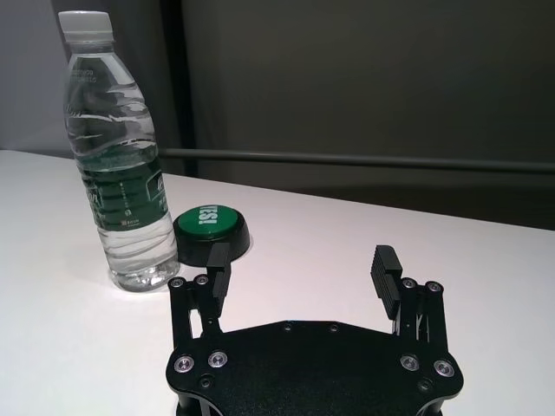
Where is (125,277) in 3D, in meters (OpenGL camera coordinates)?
(-0.138, -0.059, -0.303)

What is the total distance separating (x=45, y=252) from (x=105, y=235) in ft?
0.537

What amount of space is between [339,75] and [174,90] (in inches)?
17.26

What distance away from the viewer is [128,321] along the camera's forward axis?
287 millimetres

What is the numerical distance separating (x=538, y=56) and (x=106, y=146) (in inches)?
31.18

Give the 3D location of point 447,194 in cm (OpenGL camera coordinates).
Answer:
(42.0, 4.3, -84.9)

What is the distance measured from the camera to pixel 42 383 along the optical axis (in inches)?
9.31

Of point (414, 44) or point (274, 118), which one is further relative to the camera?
point (274, 118)

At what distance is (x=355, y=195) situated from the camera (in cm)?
92.2

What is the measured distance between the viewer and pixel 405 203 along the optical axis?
892 mm

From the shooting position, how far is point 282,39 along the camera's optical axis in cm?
76.5

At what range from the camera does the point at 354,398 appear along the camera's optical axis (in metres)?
0.092

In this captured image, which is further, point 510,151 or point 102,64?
point 510,151

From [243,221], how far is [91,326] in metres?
0.167

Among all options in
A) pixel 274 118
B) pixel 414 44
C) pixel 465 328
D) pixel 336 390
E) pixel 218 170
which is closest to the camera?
pixel 336 390

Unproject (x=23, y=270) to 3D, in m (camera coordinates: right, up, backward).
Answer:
(-0.269, -0.062, -0.356)

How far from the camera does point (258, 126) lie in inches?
35.04

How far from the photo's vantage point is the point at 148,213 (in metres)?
0.280

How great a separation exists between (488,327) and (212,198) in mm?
372

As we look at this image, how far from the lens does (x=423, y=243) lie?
1.262 feet

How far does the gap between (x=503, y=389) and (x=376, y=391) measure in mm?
195

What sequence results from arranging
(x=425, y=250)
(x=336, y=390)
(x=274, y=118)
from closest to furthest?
(x=336, y=390) < (x=425, y=250) < (x=274, y=118)
